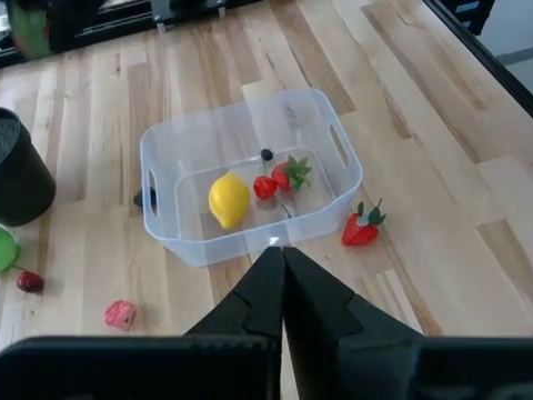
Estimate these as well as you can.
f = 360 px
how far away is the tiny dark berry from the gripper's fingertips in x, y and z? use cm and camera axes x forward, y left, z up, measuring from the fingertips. (30.4, -0.2, 7.2)
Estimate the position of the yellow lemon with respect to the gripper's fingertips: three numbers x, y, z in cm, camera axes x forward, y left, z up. (24.9, 3.7, 2.2)
